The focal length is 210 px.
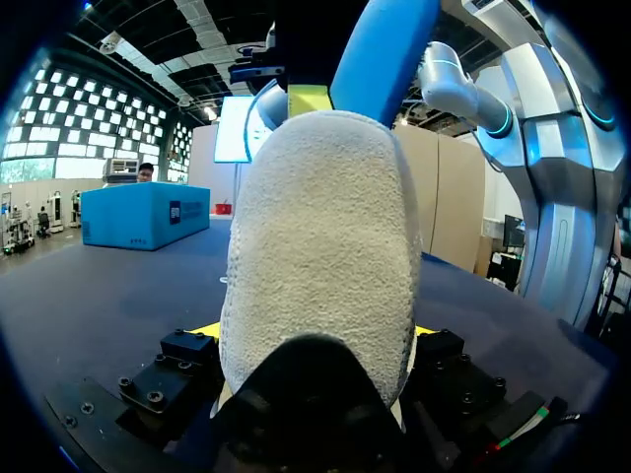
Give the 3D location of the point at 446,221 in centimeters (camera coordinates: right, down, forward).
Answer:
(165.1, -25.2, 222.0)

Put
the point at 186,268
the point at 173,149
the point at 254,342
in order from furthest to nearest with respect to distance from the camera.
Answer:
the point at 173,149, the point at 186,268, the point at 254,342

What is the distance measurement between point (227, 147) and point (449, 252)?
277.9 centimetres

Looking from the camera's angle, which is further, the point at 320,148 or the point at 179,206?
the point at 179,206

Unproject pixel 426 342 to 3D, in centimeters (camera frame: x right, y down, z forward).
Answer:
(4.5, 4.1, 6.8)

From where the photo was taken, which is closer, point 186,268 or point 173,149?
point 186,268

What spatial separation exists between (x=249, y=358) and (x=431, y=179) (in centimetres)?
261.6

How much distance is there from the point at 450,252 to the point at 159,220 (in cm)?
288.0

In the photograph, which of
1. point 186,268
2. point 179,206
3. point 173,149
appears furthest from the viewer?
point 173,149

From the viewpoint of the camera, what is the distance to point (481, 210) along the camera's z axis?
2.18 metres

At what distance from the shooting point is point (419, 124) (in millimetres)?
4285

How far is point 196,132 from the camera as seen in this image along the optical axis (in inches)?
79.69

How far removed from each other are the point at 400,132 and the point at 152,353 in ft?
8.42

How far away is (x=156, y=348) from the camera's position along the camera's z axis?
10.5 cm

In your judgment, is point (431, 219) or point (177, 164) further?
point (177, 164)

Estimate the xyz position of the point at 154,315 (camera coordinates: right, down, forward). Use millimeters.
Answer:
(-149, 70, 144)

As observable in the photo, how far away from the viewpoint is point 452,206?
2180 millimetres

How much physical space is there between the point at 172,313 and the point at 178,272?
0.395ft

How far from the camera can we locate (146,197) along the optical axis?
0.31 metres

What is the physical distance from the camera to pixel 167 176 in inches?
191.45

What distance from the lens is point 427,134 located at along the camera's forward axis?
6.556ft

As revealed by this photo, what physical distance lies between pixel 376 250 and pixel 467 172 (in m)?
2.99

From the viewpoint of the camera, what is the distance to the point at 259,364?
5.0 centimetres
